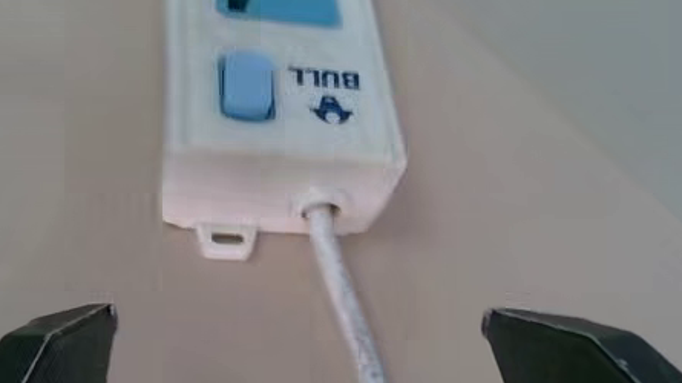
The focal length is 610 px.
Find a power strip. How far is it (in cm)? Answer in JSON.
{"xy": [282, 127], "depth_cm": 15.1}
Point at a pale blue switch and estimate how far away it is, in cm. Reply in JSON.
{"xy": [245, 71], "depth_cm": 15.3}
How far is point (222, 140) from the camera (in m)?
0.145
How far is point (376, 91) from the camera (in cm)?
16.4
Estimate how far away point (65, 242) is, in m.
0.165
